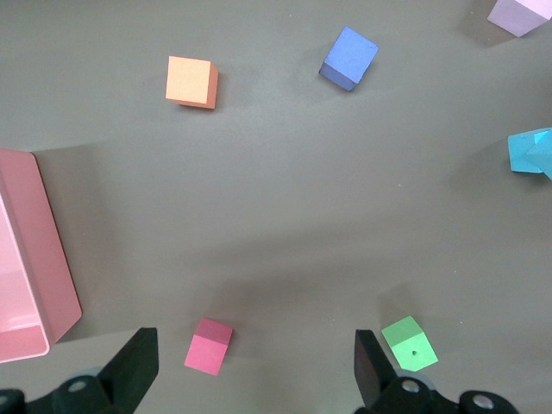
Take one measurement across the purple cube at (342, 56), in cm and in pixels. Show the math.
True size ~ 5.8 cm
Edge pixels: (331, 49), (365, 70)
Size in the image = sqrt((365 - 331)**2 + (70 - 49)**2) = 40 px
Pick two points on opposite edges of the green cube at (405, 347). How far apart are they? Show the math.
True size ~ 6.1 cm
Edge pixels: (393, 354), (426, 336)
Size in the image = sqrt((426 - 393)**2 + (354 - 336)**2) = 38 px
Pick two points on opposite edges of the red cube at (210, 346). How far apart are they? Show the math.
True size ~ 5.9 cm
Edge pixels: (191, 340), (226, 352)
Size in the image = sqrt((226 - 191)**2 + (352 - 340)**2) = 37 px
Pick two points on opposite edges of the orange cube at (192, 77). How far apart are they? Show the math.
True size ~ 6.6 cm
Edge pixels: (189, 106), (194, 59)
Size in the image = sqrt((194 - 189)**2 + (106 - 59)**2) = 47 px
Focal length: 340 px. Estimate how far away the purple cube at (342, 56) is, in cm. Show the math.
Depth = focal length * true size / size in the image = 340 * 5.8 / 40 = 49.3 cm
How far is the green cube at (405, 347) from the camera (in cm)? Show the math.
Depth = focal length * true size / size in the image = 340 * 6.1 / 38 = 54.6 cm
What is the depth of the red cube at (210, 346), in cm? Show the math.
Depth = focal length * true size / size in the image = 340 * 5.9 / 37 = 54.2 cm
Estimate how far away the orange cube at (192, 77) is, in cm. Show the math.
Depth = focal length * true size / size in the image = 340 * 6.6 / 47 = 47.7 cm
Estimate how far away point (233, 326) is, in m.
0.603
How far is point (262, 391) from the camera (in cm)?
62.3
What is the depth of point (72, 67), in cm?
53.5
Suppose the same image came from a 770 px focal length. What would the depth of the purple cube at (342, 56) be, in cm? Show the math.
Depth = focal length * true size / size in the image = 770 * 5.8 / 40 = 111.7 cm
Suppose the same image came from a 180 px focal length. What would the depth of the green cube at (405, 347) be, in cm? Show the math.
Depth = focal length * true size / size in the image = 180 * 6.1 / 38 = 28.9 cm
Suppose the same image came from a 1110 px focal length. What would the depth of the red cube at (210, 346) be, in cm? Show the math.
Depth = focal length * true size / size in the image = 1110 * 5.9 / 37 = 177.0 cm
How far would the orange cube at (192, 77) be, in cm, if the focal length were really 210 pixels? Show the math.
Depth = focal length * true size / size in the image = 210 * 6.6 / 47 = 29.5 cm
